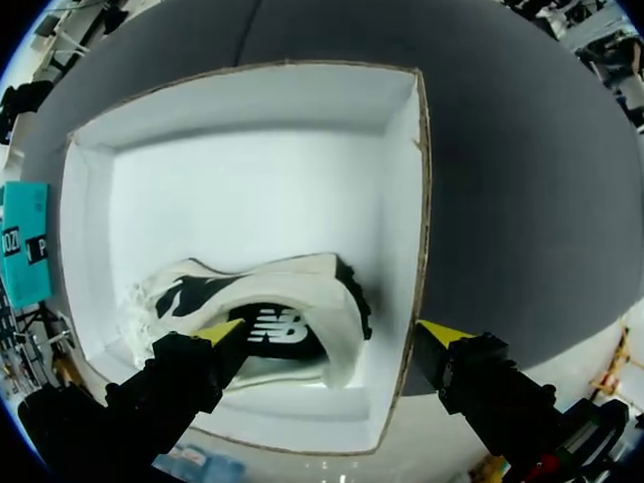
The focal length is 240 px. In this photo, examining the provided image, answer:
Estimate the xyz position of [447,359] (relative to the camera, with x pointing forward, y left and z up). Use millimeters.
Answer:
(71, -46, -44)

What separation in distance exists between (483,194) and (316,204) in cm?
18.5

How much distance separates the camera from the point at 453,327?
22.7 cm

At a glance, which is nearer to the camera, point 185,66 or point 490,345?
point 490,345

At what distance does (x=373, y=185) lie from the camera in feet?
0.718

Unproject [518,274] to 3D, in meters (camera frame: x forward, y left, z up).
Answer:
(0.218, -0.245, -0.044)

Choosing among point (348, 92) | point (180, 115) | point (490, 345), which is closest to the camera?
point (490, 345)

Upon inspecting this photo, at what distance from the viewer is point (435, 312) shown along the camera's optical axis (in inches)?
8.92

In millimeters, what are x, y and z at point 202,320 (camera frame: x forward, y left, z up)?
(128, 75, -50)

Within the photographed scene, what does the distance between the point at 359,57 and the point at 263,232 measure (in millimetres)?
225

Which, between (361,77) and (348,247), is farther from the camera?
(348,247)

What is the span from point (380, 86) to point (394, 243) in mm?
116

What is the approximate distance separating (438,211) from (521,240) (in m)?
0.132

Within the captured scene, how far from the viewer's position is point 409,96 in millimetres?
126

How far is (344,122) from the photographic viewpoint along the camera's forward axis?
20.8 centimetres

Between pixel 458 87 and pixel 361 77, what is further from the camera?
pixel 458 87

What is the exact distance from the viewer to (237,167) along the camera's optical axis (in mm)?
225

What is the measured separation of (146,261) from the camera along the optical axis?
0.239 metres

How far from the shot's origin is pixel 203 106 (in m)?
0.163

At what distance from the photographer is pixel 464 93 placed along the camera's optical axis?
0.203 m

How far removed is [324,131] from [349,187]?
64 mm

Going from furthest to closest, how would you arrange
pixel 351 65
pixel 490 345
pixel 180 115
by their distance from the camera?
1. pixel 180 115
2. pixel 351 65
3. pixel 490 345

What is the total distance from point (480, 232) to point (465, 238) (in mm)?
21
